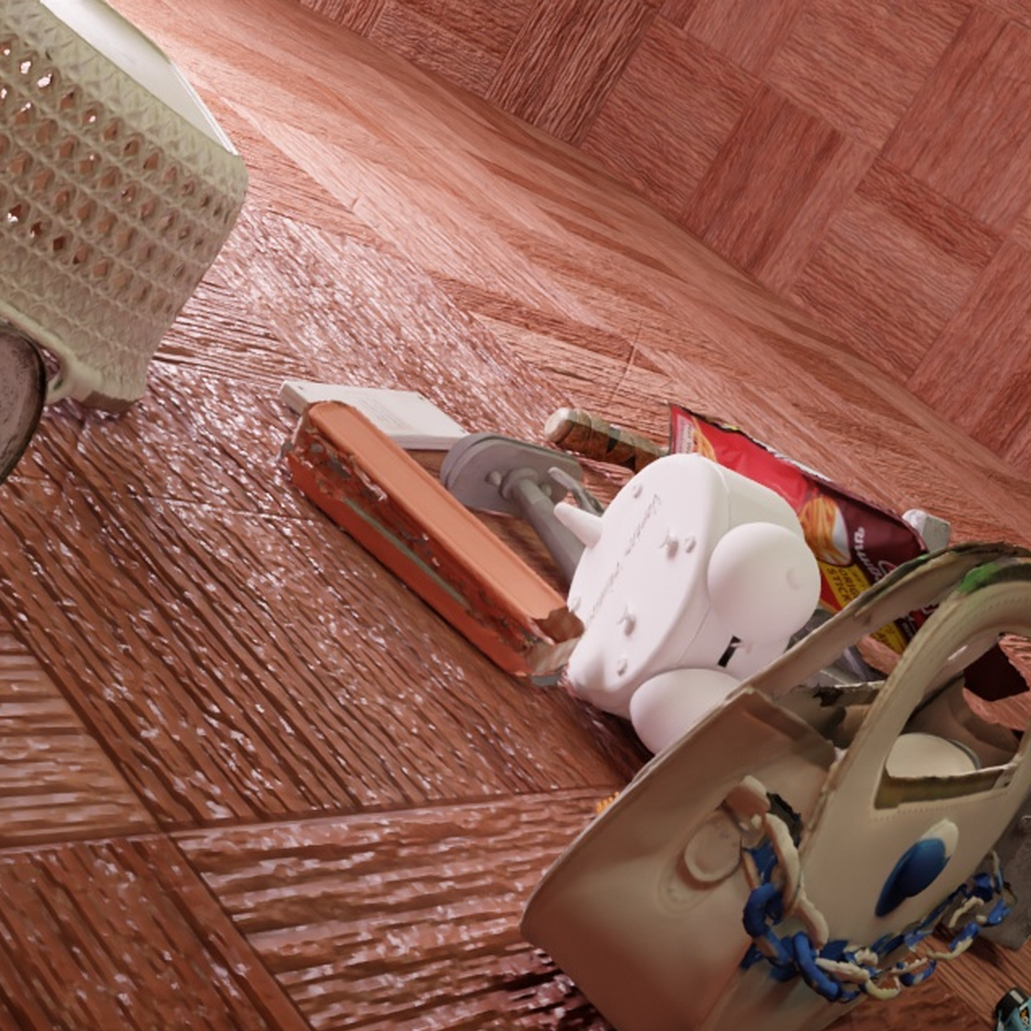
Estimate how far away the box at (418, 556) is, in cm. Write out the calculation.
Opposite edges: (297, 420), (566, 660)
True size parallel to the image plane ≈ 17.0 cm
Apparent size = sqrt((566 - 297)^2 + (660 - 420)^2) = 361 px
Focal length ≈ 1480 px
Depth = focal length * true size / apparent size = 1480 * 17.0 / 361 = 69.7 cm
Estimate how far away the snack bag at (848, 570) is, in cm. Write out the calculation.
Opposite edges: (670, 406), (1027, 690)
True size parallel to the image plane ≈ 22.9 cm
Apparent size = sqrt((1027 - 670)^2 + (690 - 406)^2) = 456 px
Depth = focal length * true size / apparent size = 1480 * 22.9 / 456 = 74.3 cm
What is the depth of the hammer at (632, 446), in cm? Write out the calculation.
Opposite edges: (545, 422), (949, 543)
True size parallel to the image plane ≈ 31.3 cm
Apparent size = sqrt((949 - 545)^2 + (543 - 422)^2) = 422 px
Depth = focal length * true size / apparent size = 1480 * 31.3 / 422 = 109.8 cm
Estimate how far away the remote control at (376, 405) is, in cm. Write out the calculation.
Opposite edges: (288, 379), (461, 439)
True size parallel to the image plane ≈ 10.6 cm
Apparent size = sqrt((461 - 288)^2 + (439 - 379)^2) = 183 px
Depth = focal length * true size / apparent size = 1480 * 10.6 / 183 = 85.7 cm
